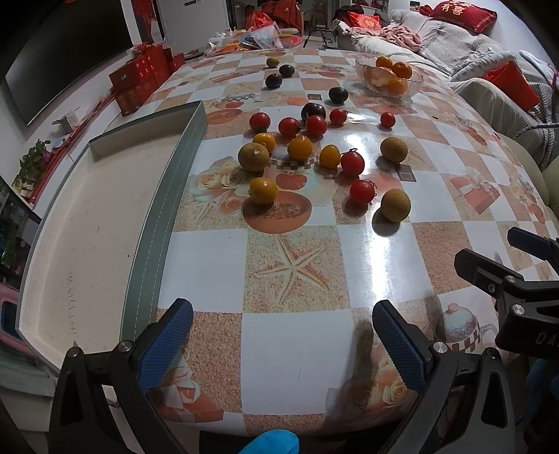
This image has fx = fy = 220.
Query: how far apart the red tomato @ (317,126) and the yellow fruit @ (262,191)
Use cm. Reply in plain English.
Result: Somewhere around 10.2 cm.
Query: Would you say the yellow fruit @ (262,191) is wider than 1 cm? (yes/no)
Result: Yes.
Query: Which of the red tomato @ (317,126) and the yellow fruit @ (262,191) is the camera farther from? Reply in plain English.
Result: The red tomato, by depth.
